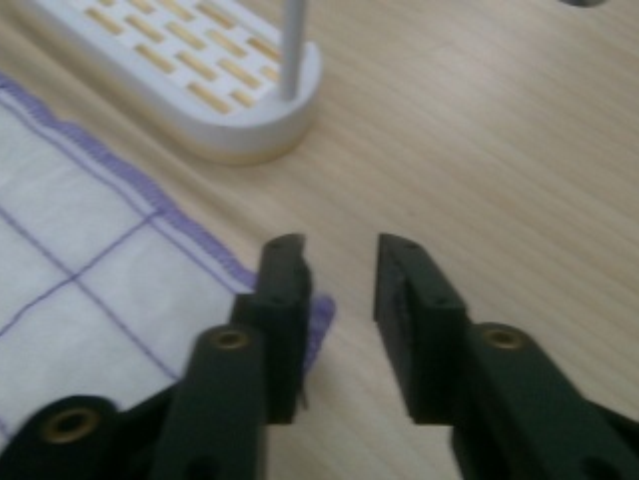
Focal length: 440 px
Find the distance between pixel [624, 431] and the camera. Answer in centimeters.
6.1 centimeters
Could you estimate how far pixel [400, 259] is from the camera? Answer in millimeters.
88 millimeters
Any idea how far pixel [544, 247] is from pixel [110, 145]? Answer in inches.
7.2 inches
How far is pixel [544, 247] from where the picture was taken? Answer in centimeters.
18.0 centimeters
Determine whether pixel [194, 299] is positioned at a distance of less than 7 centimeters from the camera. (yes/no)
No
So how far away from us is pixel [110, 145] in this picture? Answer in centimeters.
17.4 centimeters
